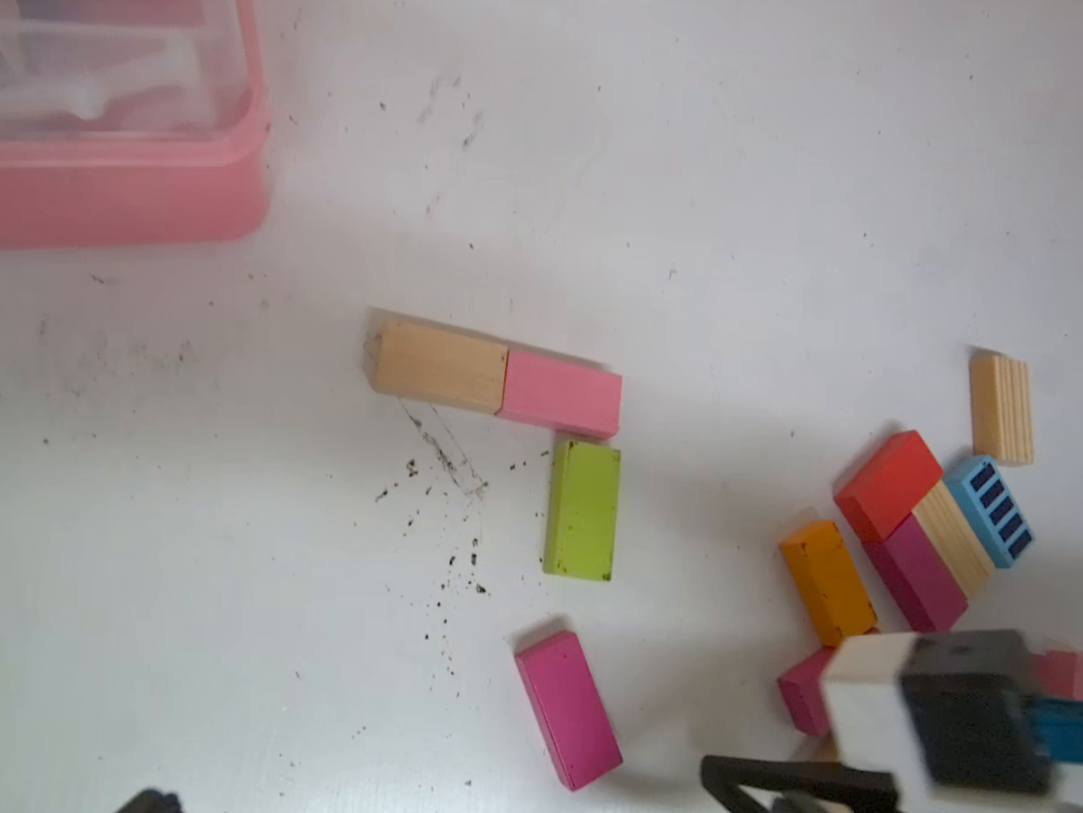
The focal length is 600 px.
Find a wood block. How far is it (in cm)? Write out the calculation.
Pixel: (441, 366)
Endpoints: (377, 354), (504, 378)
Size in pixels = √((504 - 377)² + (378 - 354)²) = 129 px
Real size ≈ 5.9 cm
Depth = focal length × real size / size in pixels = 600 × 5.9 / 129 = 27.4 cm
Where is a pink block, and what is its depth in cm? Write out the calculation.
Pixel: (579, 737)
Endpoints: (537, 723), (600, 699)
Size in pixels = √((600 - 537)² + (723 - 699)²) = 67 px
Real size ≈ 3.0 cm
Depth = focal length × real size / size in pixels = 600 × 3.0 / 67 = 26.9 cm
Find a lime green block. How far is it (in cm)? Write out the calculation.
Pixel: (585, 464)
Endpoints: (577, 576), (588, 443)
Size in pixels = √((588 - 577)² + (576 - 443)²) = 133 px
Real size ≈ 5.9 cm
Depth = focal length × real size / size in pixels = 600 × 5.9 / 133 = 26.6 cm
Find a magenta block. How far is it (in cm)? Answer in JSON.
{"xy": [926, 591], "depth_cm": 32.8}
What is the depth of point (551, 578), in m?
0.290
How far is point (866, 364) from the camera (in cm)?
35.2
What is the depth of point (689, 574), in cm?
30.9
